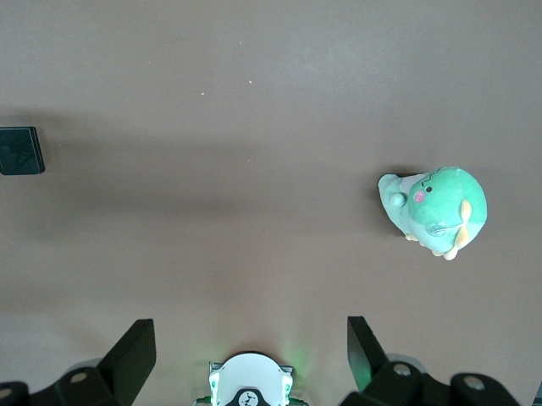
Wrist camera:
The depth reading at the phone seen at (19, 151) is 56.7cm.
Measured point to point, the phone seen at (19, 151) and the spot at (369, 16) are 63.4cm apart.
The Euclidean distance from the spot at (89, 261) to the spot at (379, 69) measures 65.6cm.
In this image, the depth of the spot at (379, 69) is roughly 54.3cm.
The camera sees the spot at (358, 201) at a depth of 61.8cm.
